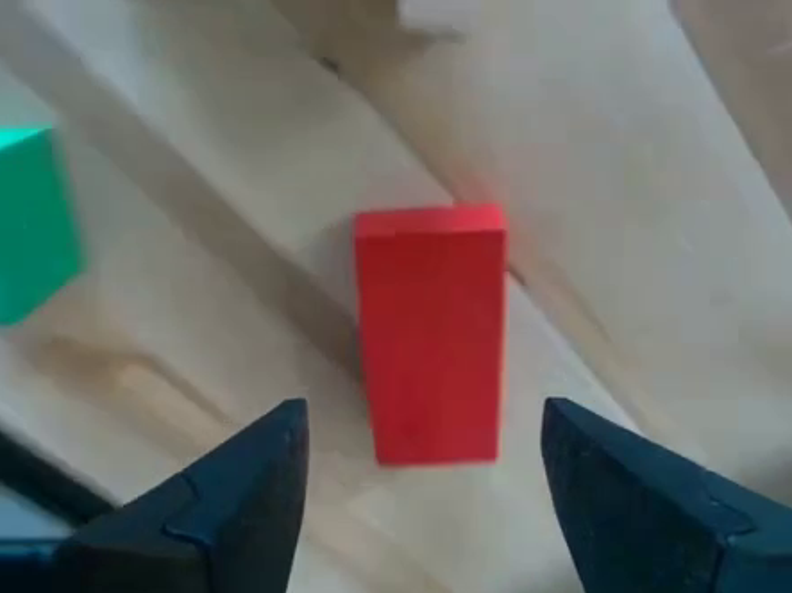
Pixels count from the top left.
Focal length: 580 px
The end effector points straight at the red wedge block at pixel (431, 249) after shifting 0.0 inches left and 1.1 inches up.
In the pointing direction, the distance still to close between the jaws and the red wedge block is 0.7 inches.
